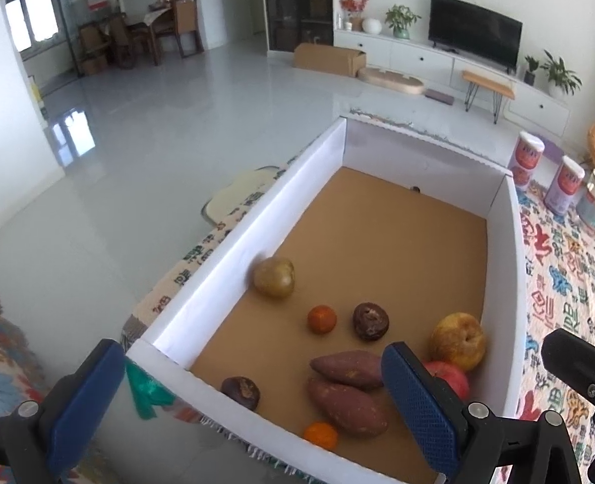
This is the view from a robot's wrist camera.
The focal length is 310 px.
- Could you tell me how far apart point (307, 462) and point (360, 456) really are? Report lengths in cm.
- Approximately 11.3 centimeters
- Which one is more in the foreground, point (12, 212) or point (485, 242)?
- Point (485, 242)
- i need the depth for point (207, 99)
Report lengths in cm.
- Approximately 221.7 centimeters
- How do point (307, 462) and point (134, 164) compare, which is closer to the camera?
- Point (307, 462)
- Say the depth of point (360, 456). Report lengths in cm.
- Approximately 24.0 centimeters
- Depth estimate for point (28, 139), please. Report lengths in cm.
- Approximately 113.2 centimeters
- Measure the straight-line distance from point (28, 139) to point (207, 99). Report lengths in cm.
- Approximately 142.0 centimeters
